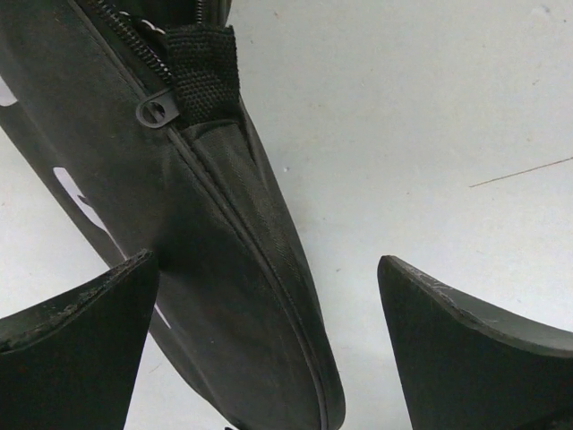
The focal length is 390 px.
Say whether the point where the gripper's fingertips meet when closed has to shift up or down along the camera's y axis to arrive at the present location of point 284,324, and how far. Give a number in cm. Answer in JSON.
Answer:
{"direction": "down", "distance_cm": 1.9}

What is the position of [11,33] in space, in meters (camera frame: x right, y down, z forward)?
(-0.097, -0.064, 0.130)

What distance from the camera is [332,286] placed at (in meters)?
0.24

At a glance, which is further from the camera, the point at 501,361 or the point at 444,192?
the point at 444,192

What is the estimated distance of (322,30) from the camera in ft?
0.64

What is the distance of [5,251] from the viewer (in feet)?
1.30

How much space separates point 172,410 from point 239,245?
30.1cm

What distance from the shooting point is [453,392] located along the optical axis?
9.0cm

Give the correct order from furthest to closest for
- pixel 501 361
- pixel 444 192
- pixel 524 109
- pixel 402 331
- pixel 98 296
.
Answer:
1. pixel 444 192
2. pixel 524 109
3. pixel 402 331
4. pixel 98 296
5. pixel 501 361

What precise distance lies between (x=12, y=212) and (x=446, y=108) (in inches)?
15.76

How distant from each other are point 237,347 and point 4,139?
1.082 ft

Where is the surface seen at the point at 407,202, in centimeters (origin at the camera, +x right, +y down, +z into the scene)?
(6.3, -0.6, 20.4)

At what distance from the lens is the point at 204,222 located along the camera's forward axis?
12.5cm

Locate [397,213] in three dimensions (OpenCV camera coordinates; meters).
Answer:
(0.059, -0.001, 0.208)

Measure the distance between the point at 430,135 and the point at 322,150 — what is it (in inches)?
2.20

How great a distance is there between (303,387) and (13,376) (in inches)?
3.82

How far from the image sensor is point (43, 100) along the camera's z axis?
138mm

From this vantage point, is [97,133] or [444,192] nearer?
[97,133]

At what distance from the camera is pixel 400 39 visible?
183mm

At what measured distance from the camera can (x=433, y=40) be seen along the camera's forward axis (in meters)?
0.18

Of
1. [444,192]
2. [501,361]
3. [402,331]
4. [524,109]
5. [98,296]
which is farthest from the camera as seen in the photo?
[444,192]

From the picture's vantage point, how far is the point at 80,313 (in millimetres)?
89

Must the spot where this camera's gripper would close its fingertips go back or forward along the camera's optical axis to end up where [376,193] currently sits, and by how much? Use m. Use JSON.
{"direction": "forward", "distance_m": 0.061}

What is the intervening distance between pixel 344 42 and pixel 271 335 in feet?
0.48

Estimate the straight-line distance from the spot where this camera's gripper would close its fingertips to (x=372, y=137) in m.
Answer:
0.10

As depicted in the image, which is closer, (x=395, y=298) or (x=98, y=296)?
(x=98, y=296)

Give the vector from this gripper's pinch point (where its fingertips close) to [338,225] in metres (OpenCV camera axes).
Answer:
(0.039, -0.012, 0.076)
